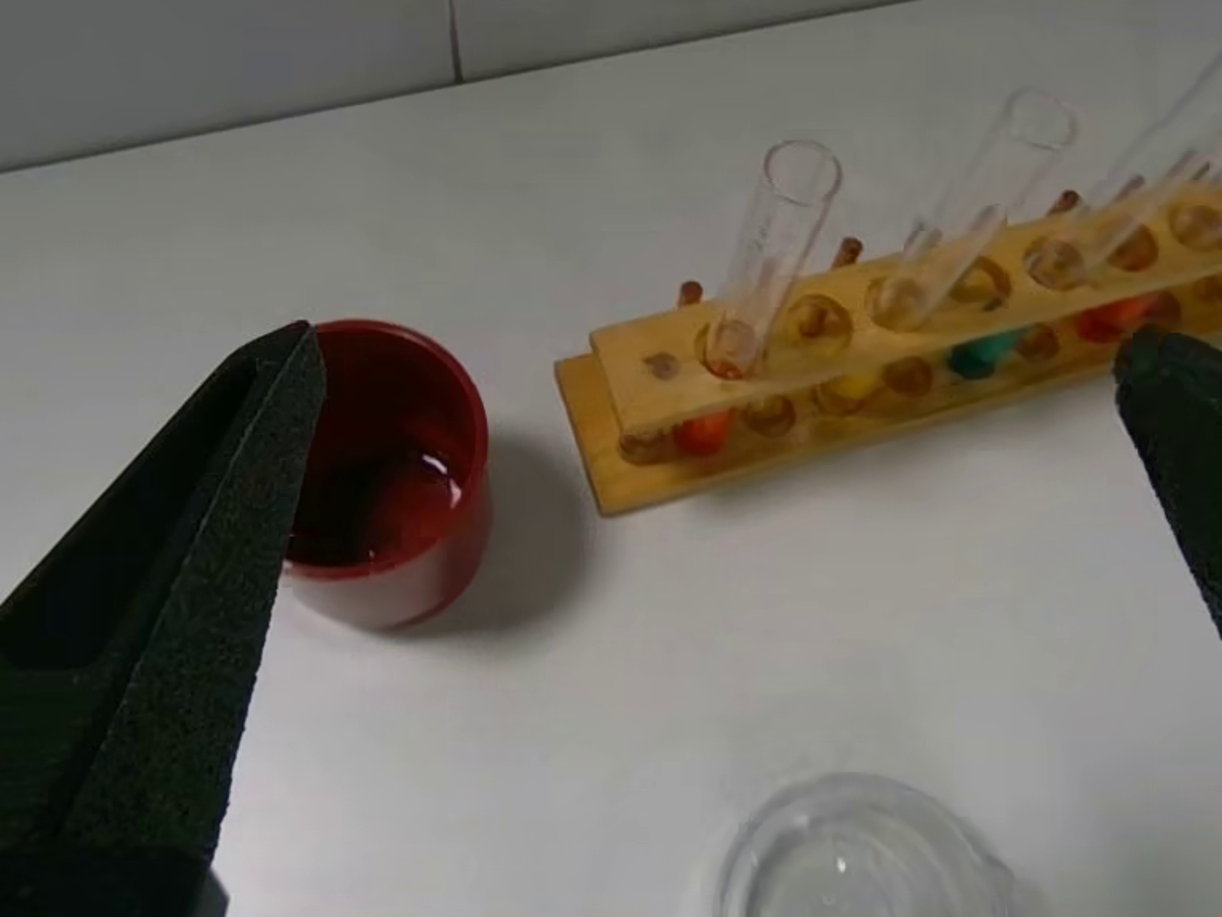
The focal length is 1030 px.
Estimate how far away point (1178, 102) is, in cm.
50.1
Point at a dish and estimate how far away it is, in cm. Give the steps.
Position in the image: (858, 881)
Opposite edges: (724, 855), (995, 855)
Size in the image = 995 - 724 = 271 px
True size ~ 9.3 cm
Distance from the camera = focal length * true size / size in the image = 1030 * 9.3 / 271 = 35.3 cm
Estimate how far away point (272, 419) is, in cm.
10.6
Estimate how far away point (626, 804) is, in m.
0.348
